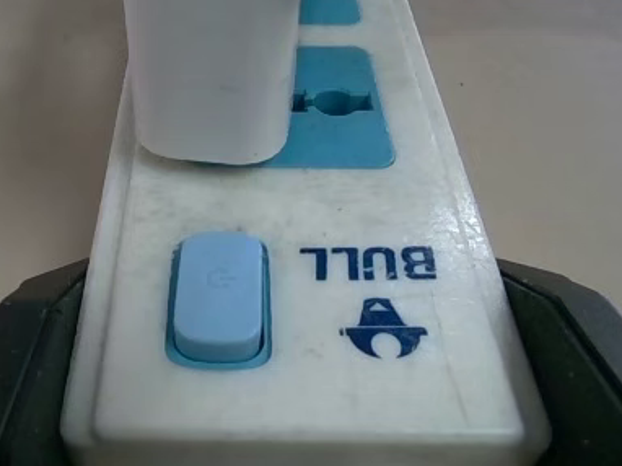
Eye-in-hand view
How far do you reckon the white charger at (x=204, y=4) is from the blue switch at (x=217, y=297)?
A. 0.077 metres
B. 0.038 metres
B
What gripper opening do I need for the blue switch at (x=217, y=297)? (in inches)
0.5 inches
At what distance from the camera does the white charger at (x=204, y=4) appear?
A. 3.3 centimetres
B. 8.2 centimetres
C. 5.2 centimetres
B
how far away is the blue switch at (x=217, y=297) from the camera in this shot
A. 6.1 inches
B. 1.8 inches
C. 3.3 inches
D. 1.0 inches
C
